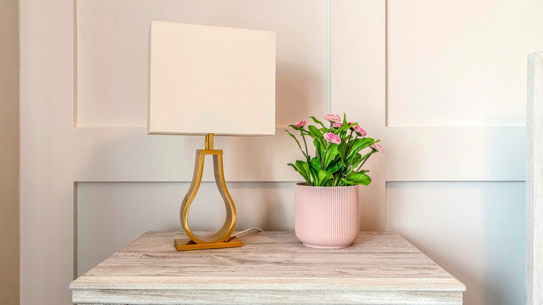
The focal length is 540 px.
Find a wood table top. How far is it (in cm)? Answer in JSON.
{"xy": [270, 264], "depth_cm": 113.2}
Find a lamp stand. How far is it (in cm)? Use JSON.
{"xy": [191, 196], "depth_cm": 127.3}
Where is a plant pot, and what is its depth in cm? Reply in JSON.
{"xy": [326, 215], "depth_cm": 125.0}
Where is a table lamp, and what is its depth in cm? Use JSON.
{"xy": [210, 100], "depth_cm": 120.8}
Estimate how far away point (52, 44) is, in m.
1.508
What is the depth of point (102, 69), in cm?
153.0
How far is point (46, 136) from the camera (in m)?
1.507
